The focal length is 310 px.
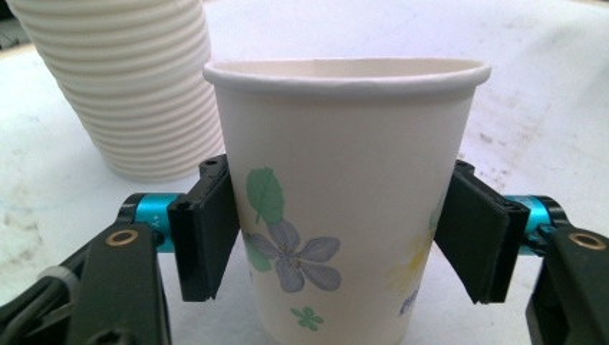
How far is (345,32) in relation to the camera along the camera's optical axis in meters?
0.315

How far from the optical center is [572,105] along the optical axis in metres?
0.230

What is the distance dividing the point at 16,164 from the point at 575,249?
0.803 ft

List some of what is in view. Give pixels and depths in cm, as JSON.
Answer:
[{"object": "flowered cup", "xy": [345, 194], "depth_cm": 6.5}]

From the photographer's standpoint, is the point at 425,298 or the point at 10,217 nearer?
the point at 425,298

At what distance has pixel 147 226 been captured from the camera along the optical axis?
7.0 centimetres

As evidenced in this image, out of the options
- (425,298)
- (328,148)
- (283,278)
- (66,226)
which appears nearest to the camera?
(328,148)

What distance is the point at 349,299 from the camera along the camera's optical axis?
79mm

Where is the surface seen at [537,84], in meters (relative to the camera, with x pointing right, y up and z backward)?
(0.190, 0.072, -0.251)

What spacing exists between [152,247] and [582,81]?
0.338 meters

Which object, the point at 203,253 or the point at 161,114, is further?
the point at 161,114

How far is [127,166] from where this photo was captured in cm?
16.0

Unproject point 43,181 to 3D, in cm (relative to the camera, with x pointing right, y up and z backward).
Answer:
(-14.0, -0.5, -16.6)

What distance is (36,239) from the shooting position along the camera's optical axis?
5.56 inches

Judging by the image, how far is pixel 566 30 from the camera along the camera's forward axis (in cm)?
33.6

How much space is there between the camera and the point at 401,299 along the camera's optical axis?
86 millimetres

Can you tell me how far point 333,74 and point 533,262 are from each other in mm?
115
